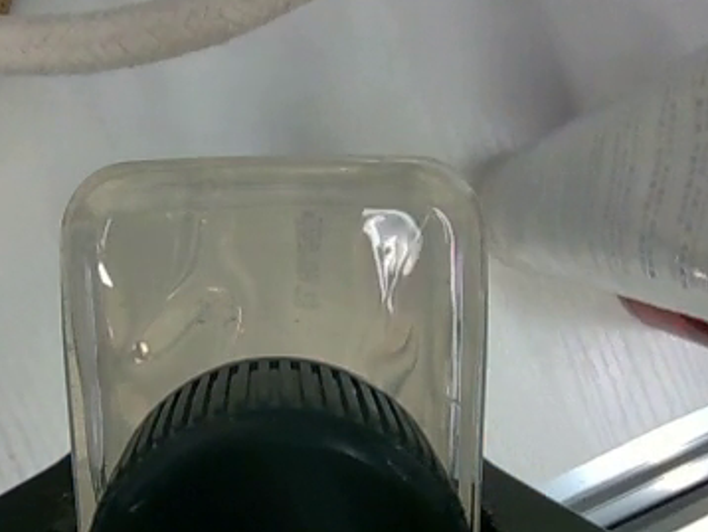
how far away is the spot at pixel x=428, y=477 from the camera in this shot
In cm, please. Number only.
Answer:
7.3
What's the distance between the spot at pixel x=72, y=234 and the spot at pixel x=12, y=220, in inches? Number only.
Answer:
9.0
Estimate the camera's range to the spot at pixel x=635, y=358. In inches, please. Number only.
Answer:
12.5
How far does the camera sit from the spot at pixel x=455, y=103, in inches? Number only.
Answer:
12.1
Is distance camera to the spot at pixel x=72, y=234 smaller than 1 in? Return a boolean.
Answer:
false
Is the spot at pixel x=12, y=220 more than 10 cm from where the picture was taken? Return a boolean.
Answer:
true
